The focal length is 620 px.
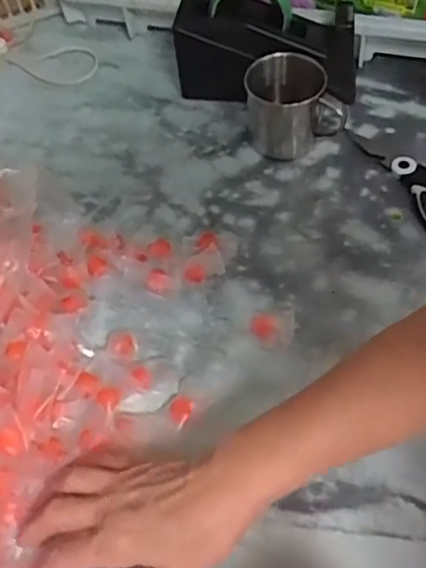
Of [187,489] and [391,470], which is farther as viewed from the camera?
[391,470]

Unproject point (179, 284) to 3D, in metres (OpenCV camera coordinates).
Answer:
(-0.030, 0.000, 0.562)

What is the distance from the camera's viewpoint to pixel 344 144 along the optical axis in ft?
2.136

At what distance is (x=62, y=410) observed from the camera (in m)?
0.499

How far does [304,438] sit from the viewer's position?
37.4 cm

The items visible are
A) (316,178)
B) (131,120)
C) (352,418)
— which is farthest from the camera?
(131,120)

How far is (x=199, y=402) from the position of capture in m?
0.496

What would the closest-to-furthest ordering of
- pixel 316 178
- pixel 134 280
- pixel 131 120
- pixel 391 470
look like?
pixel 391 470 < pixel 134 280 < pixel 316 178 < pixel 131 120

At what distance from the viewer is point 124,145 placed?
69.2 centimetres

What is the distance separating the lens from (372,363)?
1.222 feet

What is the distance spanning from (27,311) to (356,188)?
33.6 centimetres

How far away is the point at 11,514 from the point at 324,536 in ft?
0.721

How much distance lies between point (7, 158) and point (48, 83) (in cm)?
14.4

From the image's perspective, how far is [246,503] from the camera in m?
0.376

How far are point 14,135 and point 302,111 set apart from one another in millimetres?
329

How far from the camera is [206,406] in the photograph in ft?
1.623

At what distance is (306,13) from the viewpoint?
2.284 ft

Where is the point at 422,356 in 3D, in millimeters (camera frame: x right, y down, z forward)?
(123, 42, 357)

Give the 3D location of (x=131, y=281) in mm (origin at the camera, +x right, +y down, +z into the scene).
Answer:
(-73, -3, 568)

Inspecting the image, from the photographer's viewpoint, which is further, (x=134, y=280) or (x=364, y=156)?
(x=364, y=156)

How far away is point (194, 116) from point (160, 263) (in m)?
0.219

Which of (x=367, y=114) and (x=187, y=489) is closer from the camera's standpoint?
(x=187, y=489)

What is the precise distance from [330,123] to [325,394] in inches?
15.95
